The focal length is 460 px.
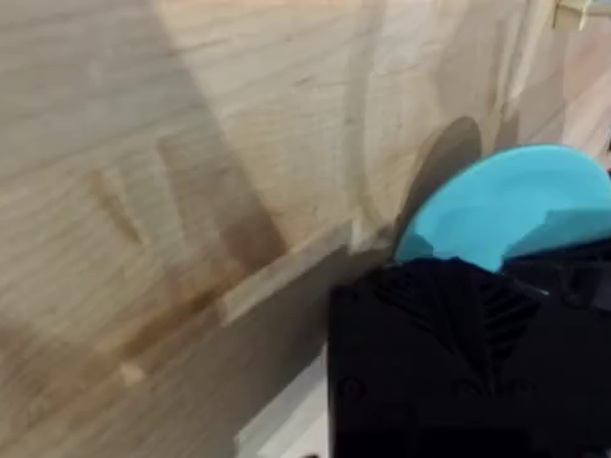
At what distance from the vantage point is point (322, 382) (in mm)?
190

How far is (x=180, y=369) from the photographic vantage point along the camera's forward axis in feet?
0.393

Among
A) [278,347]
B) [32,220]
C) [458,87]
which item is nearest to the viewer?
[32,220]

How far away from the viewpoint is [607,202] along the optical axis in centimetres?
21.4

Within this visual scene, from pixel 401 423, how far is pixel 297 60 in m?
0.093

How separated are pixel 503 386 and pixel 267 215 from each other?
0.258 feet

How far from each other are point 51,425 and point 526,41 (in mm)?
266

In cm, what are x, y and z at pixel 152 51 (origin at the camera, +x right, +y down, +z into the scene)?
(-2.8, -3.2, 8.6)

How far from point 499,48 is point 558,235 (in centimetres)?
9.3

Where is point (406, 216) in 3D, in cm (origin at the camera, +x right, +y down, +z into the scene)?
(4.1, -0.5, 18.8)

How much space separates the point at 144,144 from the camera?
0.298ft

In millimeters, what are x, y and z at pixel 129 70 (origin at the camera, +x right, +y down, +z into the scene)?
(-31, -28, 83)

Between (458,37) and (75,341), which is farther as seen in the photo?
(458,37)

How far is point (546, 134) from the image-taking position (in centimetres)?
36.1

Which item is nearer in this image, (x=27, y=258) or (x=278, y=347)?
(x=27, y=258)

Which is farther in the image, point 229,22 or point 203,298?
point 203,298

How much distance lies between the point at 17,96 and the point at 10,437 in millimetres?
63

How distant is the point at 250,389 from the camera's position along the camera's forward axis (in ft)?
0.489

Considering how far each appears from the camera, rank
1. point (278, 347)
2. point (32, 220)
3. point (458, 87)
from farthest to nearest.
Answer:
1. point (458, 87)
2. point (278, 347)
3. point (32, 220)

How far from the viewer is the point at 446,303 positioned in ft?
0.527

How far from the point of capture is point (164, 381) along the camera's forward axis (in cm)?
11.7

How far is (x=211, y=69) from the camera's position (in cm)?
9.7

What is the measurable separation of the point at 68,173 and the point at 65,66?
0.018 meters
